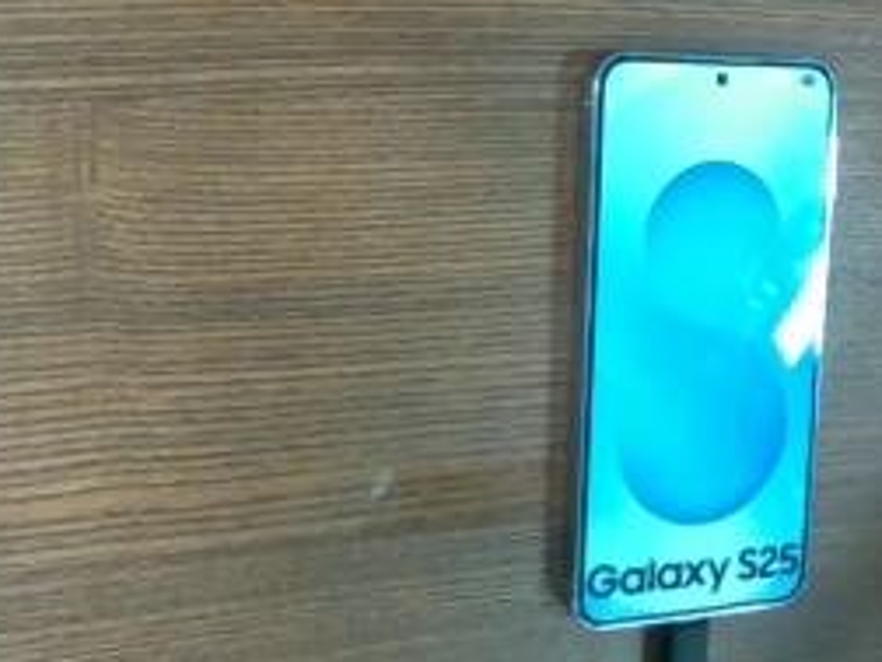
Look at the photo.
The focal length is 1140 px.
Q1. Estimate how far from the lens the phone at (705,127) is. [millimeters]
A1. 287 mm

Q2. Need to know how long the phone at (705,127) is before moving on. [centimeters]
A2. 14.6 cm

